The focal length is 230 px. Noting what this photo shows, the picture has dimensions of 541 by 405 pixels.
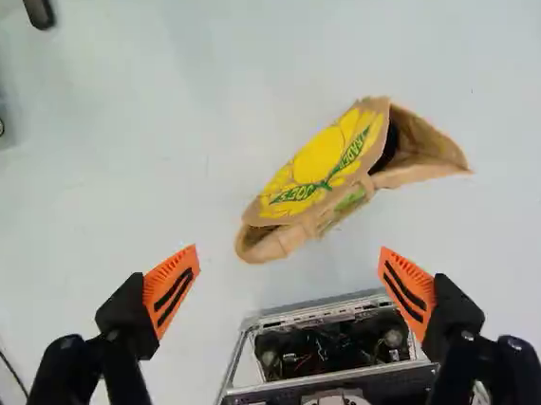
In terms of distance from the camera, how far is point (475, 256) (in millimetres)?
696

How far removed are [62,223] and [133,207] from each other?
29.3cm

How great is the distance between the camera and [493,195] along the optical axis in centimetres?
65.5

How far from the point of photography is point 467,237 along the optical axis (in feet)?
2.262

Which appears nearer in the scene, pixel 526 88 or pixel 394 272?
pixel 394 272

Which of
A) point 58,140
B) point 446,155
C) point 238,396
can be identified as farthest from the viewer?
point 58,140

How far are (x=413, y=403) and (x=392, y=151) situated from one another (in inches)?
23.38

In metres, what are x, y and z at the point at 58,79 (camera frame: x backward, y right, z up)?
(-0.778, -0.690, 0.402)

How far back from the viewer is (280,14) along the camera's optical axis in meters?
0.649

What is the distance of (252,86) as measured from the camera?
69.7 cm

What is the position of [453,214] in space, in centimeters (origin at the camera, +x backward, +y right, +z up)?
(-68.4, 59.0, -4.0)

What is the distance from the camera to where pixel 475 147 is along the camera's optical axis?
638mm

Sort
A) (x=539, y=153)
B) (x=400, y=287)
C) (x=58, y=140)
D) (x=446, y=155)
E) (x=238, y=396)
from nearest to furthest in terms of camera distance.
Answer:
(x=400, y=287), (x=446, y=155), (x=238, y=396), (x=539, y=153), (x=58, y=140)

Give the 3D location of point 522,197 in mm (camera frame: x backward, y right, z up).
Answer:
(-643, 798, 15)

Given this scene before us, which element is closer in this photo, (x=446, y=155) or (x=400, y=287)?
(x=400, y=287)

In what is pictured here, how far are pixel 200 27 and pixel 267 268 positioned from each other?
784mm

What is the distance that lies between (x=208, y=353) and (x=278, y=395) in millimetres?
496

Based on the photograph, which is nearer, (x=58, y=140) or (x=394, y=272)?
(x=394, y=272)

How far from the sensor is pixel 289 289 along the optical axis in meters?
0.806

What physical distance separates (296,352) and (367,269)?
349 millimetres

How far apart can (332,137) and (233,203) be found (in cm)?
38.2

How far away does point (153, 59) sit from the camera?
0.725 m

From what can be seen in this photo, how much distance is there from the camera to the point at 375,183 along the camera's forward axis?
43.8cm
